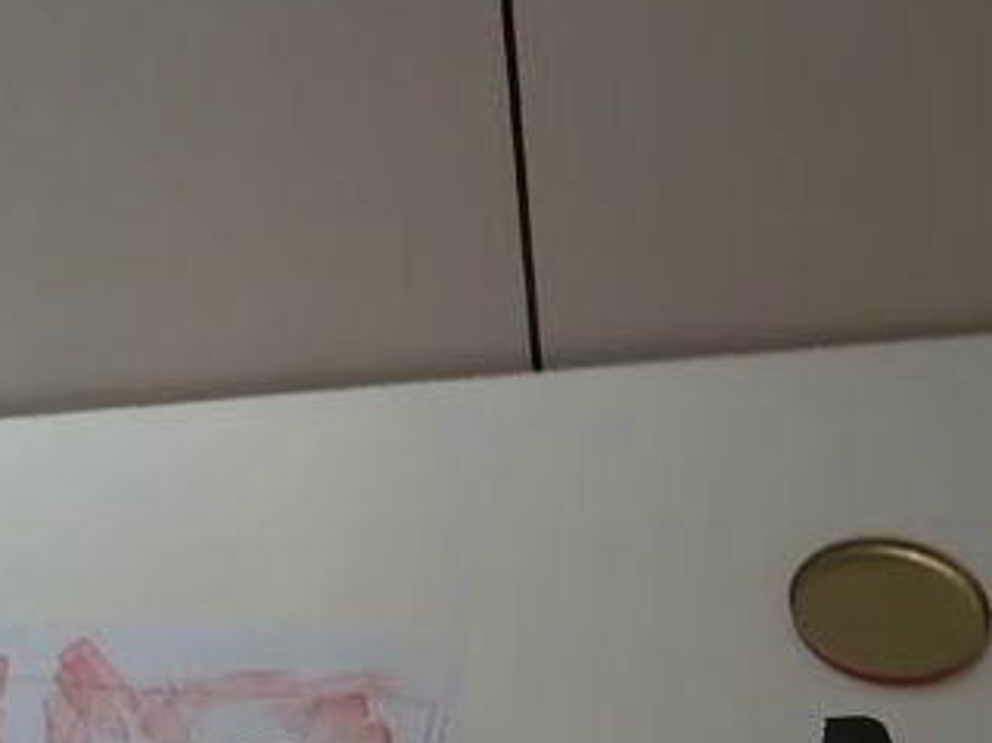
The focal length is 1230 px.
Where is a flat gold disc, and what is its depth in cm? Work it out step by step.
Location: (887, 610)
Opposite edges: (791, 612), (990, 612)
Size in pixels = 990 - 791 = 199 px
Real size ≈ 6.5 cm
Depth = focal length × real size / size in pixels = 1230 × 6.5 / 199 = 40.2 cm
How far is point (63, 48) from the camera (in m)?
0.450
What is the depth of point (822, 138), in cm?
47.9
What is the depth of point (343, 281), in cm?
51.5
